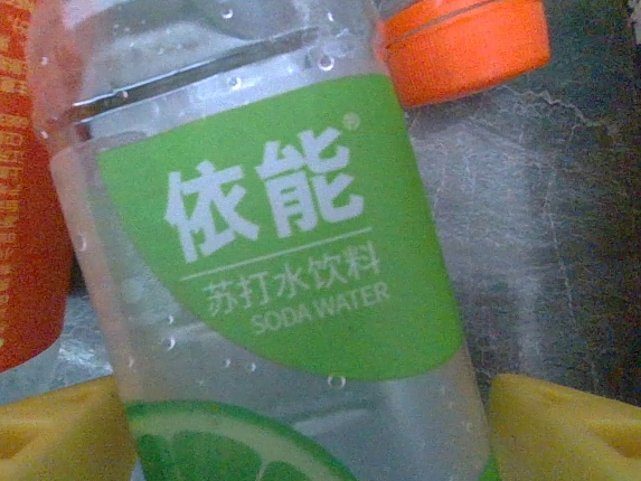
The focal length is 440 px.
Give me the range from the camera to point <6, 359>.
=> 8.5 centimeters.
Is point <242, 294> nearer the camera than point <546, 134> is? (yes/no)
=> Yes.
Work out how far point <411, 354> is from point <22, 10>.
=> 8.1 centimeters.
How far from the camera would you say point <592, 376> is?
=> 11.0 centimeters.
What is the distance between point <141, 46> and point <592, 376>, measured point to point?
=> 12.2 centimeters.
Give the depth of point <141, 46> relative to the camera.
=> 5.9 centimeters.
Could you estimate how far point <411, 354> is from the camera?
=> 5.9 centimeters.
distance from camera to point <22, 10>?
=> 6.9 centimeters.
